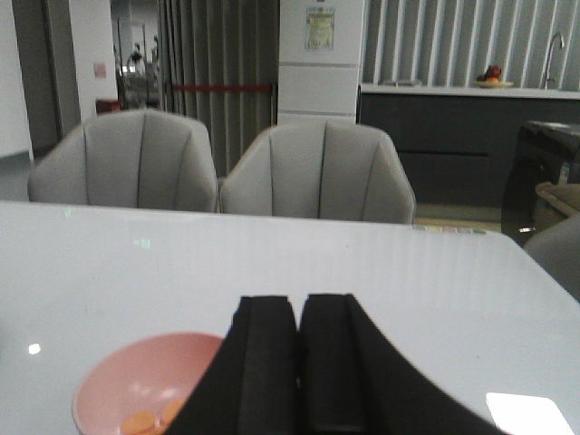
farthest of the spot at (207, 171) and the spot at (47, 344) - the spot at (207, 171)
farthest of the spot at (488, 238) and the spot at (307, 305) - the spot at (488, 238)
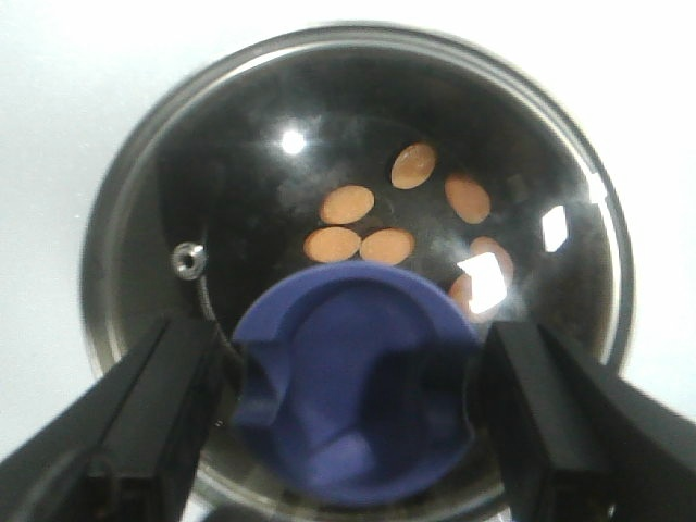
farthest of the ham @ (387, 247) and the dark blue knob @ (359, 386) - the ham
farthest of the spot at (214, 461) and the spot at (372, 464) - the spot at (214, 461)
